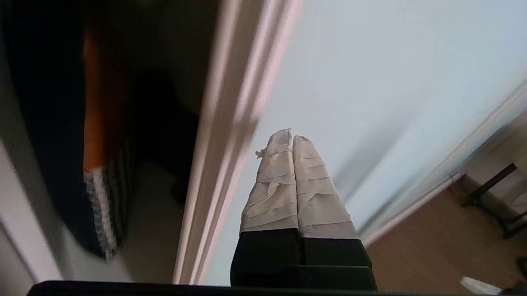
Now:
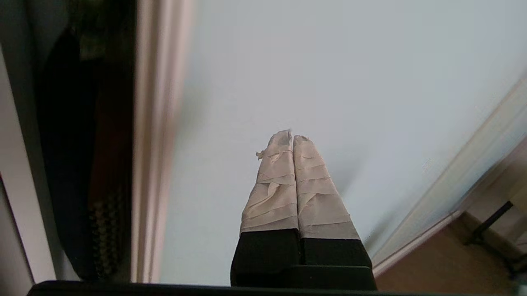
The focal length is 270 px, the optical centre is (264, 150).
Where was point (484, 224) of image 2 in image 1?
[483, 187]
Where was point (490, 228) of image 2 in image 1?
[489, 191]
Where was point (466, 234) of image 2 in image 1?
[464, 196]
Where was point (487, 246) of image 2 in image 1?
[484, 208]
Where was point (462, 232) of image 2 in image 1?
[461, 194]
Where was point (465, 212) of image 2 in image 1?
[465, 175]
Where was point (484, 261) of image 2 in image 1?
[480, 222]
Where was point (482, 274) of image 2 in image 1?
[477, 233]
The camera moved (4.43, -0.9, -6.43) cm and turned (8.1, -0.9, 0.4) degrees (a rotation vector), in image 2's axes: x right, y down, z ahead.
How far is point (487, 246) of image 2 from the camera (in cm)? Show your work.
Match in image 1: (484, 208)
Lens distortion: small
With the camera's turn undone = (484, 208) rotated by (-8.1, 0.9, -0.4) degrees = (501, 249)
Disparity in x = 501 - 487 = 14 px
Pixels from centre = 501 - 264 = 237 px
Depth = (focal length * move right - pixels from centre * move ahead) / disparity = (270 * 4.43 - 237 * (-6.43)) / 14 = (1196.1 - (-1523.91)) / 14 = 2720.01 / 14 = 194.3 cm
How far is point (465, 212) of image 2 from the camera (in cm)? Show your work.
Match in image 1: (465, 175)
Lens distortion: small
With the camera's turn undone = (465, 175) rotated by (-8.1, 0.9, -0.4) degrees = (477, 213)
Disparity in x = 477 - 465 = 12 px
Pixels from centre = 477 - 264 = 213 px
Depth = (focal length * move right - pixels from centre * move ahead) / disparity = (270 * 4.43 - 213 * (-6.43)) / 12 = (1196.1 - (-1369.59)) / 12 = 2565.69 / 12 = 213.8 cm
